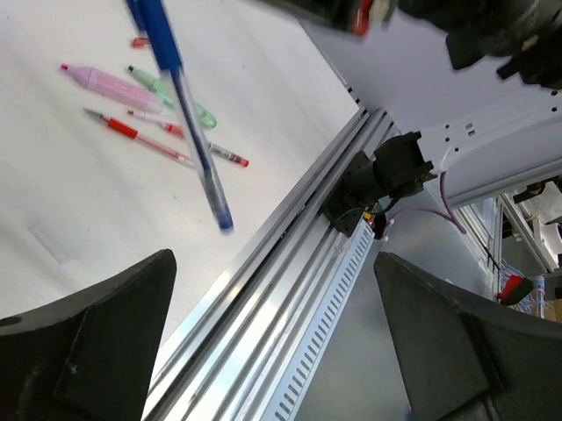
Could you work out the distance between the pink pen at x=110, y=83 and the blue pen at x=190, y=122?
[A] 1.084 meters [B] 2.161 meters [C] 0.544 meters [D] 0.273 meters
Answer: D
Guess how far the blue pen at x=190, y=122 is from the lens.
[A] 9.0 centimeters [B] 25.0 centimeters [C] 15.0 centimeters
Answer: C
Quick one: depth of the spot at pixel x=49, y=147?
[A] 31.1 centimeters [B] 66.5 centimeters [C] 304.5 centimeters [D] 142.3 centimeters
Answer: A
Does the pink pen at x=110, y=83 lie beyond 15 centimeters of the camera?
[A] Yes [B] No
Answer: A
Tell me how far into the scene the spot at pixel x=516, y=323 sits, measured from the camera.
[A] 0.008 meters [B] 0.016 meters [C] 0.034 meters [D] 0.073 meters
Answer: D
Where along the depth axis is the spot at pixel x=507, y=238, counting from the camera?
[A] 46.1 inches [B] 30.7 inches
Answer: A
